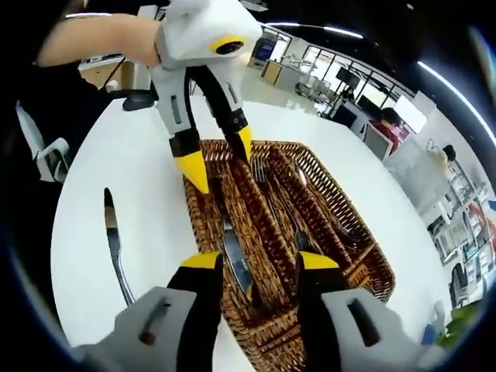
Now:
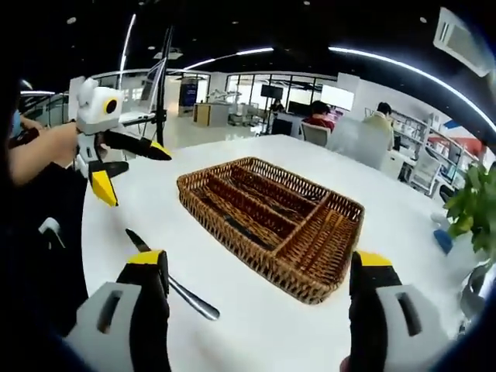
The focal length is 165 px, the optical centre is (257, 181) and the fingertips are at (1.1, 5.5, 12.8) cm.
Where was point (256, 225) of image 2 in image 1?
[262, 255]
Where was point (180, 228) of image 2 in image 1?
[164, 214]
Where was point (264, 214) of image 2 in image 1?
[278, 249]
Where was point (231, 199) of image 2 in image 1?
[247, 200]
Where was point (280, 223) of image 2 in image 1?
[291, 272]
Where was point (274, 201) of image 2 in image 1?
[303, 224]
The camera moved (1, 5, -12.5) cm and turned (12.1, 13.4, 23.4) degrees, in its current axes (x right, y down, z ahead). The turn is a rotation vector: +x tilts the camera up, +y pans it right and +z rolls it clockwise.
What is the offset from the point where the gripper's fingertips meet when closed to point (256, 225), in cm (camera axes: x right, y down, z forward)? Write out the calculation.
Match in image 1: (262, 255)
Lens distortion: small
Without the rotation = (262, 255) rotated by (-12.1, -13.4, -23.4) degrees = (263, 300)
Disparity in y = 300 - 225 = 75 px
Pixels from centre = 300 - 181 = 119 px
Depth = (focal length * move down - pixels from centre * move ahead) / disparity = (165 * 5 - 119 * (-12.5)) / 75 = (825 - (-1487.5)) / 75 = 2312.5 / 75 = 30.8 cm
Right of the camera ~ 0.0 cm
Down from the camera ~ 8.5 cm
Offset = (right, down, depth) - fingertips = (0.0, 8.5, 30.8) - (1.1, 5.5, 12.8) = (-1.1, 3.0, 18.0) cm
Between the fingers? no
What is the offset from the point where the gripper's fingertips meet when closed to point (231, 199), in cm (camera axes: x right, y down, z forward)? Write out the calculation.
Match in image 1: (247, 200)
Lens distortion: small
Without the rotation = (247, 200) rotated by (-12.1, -13.4, -23.4) degrees = (223, 248)
Disparity in y = 248 - 199 = 49 px
Pixels from centre = 248 - 181 = 67 px
Depth = (focal length * move down - pixels from centre * move ahead) / disparity = (165 * 5 - 67 * (-12.5)) / 49 = (825 - (-837.5)) / 49 = 1662.5 / 49 = 33.9 cm
Right of the camera = (x - centre x) * depth / focal length = (231 - 257) * 33.9 / 165 = -5.3 cm
Down from the camera = (y - centre y) * depth / focal length = (199 - 181) * 33.9 / 165 = 3.7 cm
Offset = (right, down, depth) - fingertips = (-5.3, 3.7, 33.9) - (1.1, 5.5, 12.8) = (-6.4, -1.8, 21.1) cm
Between the fingers? no
